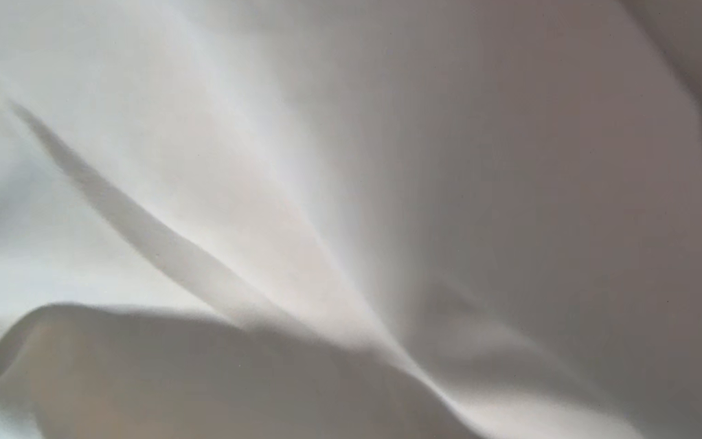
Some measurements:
pixel (77, 276) distance from lens: 0.161 m
distance camera to pixel (248, 236): 0.116 m
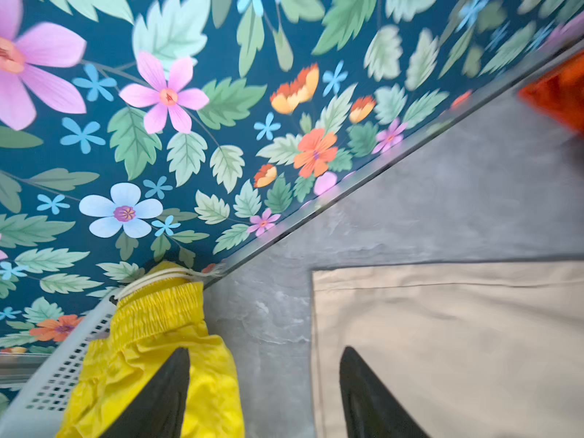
pixel (363, 376) distance from lens: 0.078 m
distance camera to pixel (467, 88): 0.424 m
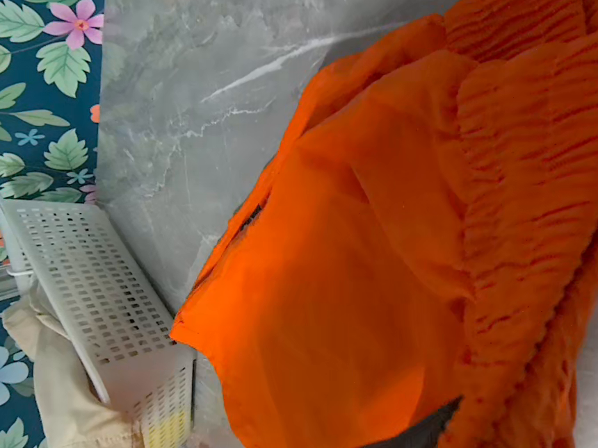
pixel (39, 39) distance from lens: 0.585 m
distance camera to pixel (125, 169): 0.621 m
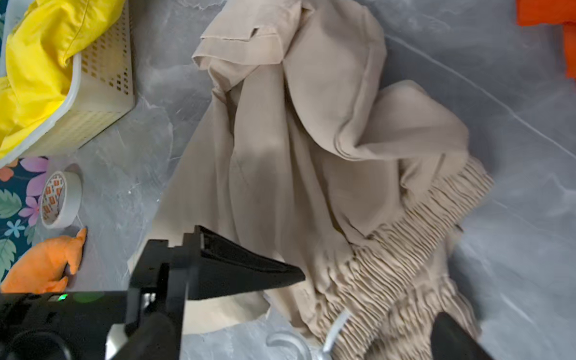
pixel (31, 356) distance from lens: 0.164 m
distance camera to pixel (156, 324): 0.091 m
